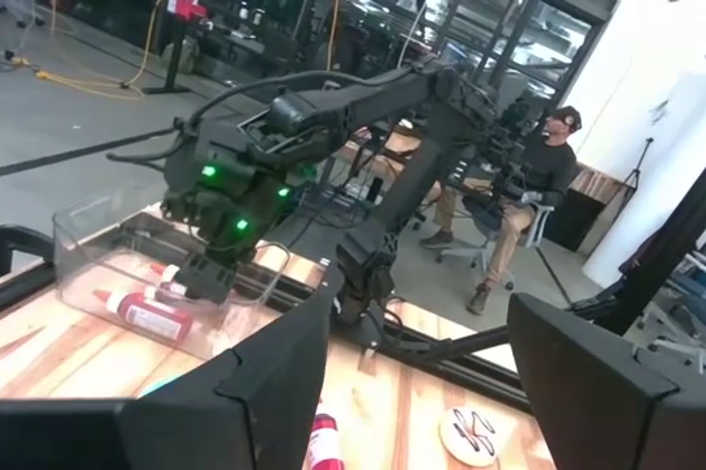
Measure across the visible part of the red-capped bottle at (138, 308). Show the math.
Actual size ≈ 11.3 cm
Edge pixels: (100, 289), (187, 333)
Size in the image = √((187 − 100)² + (333 − 289)²) = 97 px
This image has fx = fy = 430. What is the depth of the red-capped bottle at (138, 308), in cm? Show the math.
Depth = focal length × actual size ÷ size in the image = 430 × 11.3 ÷ 97 = 50.1 cm
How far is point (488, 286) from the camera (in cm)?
278.3
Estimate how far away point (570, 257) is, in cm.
484.4
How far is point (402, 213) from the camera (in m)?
0.61
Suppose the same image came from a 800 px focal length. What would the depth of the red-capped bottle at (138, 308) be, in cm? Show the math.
Depth = focal length × actual size ÷ size in the image = 800 × 11.3 ÷ 97 = 93.2 cm
